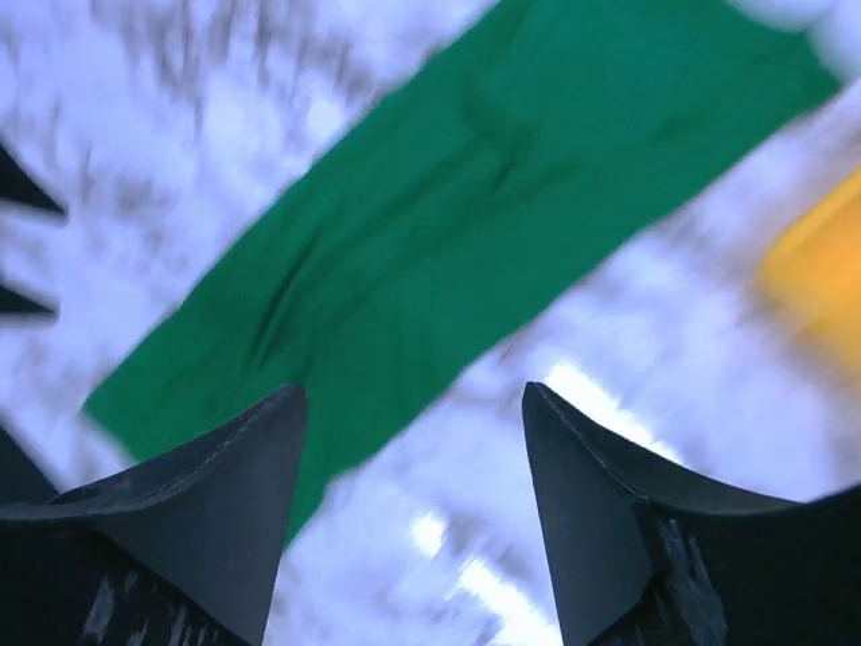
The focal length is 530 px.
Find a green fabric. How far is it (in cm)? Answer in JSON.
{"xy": [572, 120], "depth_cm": 36.9}
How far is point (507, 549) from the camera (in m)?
0.368
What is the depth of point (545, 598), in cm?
36.2
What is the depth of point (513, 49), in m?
0.379
